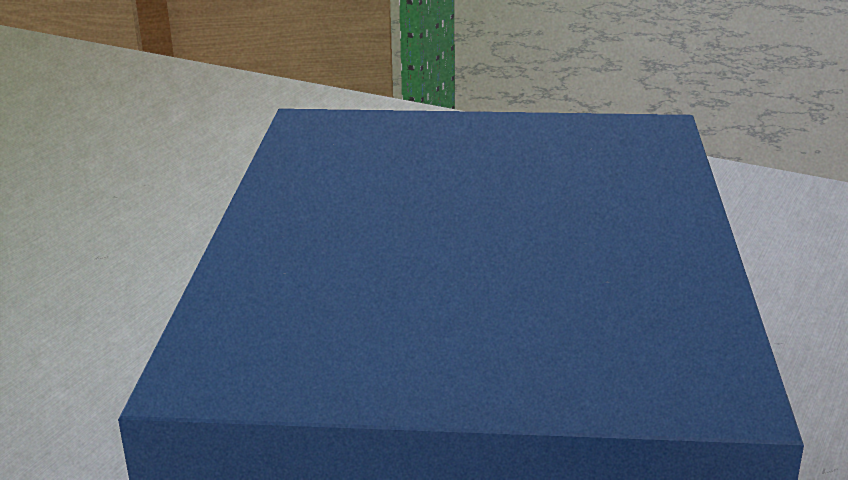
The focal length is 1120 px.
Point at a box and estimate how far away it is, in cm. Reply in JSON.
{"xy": [467, 311], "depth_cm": 38.4}
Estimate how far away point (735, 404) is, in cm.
33.6
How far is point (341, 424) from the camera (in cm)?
33.1
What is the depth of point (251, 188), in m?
0.472
